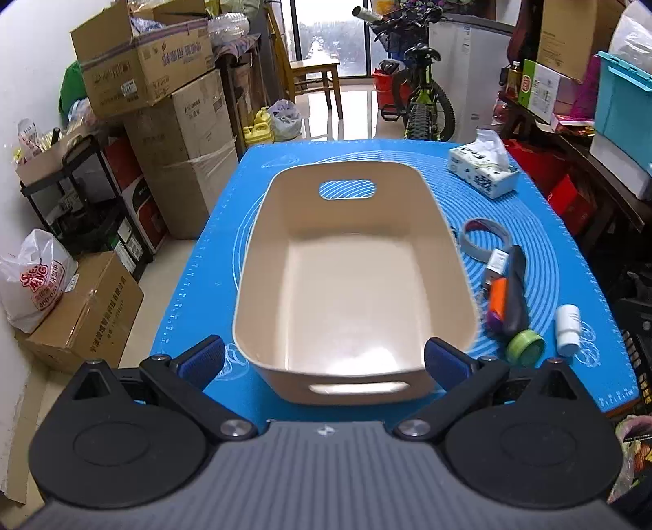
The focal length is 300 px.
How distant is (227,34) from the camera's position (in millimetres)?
999

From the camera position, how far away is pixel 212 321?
15.04 inches

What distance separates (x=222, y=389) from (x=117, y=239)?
0.951 m

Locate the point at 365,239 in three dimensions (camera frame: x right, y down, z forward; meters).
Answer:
(0.059, -0.041, 0.466)

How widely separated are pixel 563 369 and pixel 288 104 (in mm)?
2040

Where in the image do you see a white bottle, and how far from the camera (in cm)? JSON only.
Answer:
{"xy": [567, 329], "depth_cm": 28.8}

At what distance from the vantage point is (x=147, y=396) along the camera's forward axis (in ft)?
0.265

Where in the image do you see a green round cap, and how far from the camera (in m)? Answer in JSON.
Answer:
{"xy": [526, 347], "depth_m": 0.274}

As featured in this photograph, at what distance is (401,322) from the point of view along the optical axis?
35.9 cm

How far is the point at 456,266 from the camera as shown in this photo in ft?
0.899

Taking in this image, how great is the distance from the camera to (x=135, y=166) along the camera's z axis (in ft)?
3.193

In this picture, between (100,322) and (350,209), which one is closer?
(350,209)

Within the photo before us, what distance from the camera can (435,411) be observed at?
6.4 cm

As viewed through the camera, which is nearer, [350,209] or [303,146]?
[350,209]

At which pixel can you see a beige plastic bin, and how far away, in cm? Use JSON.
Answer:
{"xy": [355, 285], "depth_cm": 40.5}

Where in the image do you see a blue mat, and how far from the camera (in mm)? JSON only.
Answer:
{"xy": [571, 253], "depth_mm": 414}

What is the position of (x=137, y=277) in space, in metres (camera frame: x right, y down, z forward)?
(-0.774, 0.045, 1.068)

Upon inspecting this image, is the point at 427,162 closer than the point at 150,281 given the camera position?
Yes

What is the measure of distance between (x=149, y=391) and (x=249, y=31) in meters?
2.117

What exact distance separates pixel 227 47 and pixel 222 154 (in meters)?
0.489

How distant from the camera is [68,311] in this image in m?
0.692
